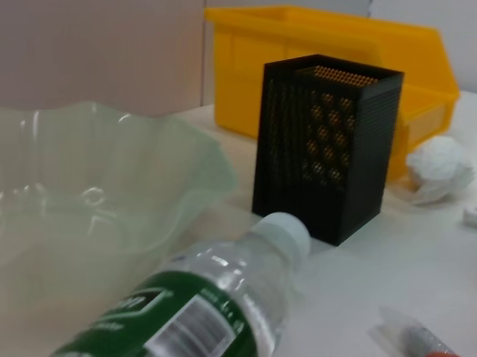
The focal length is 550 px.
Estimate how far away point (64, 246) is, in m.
0.321
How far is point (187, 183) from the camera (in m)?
0.380
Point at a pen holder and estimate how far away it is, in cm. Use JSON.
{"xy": [328, 148], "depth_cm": 35.0}
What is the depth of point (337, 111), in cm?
33.9
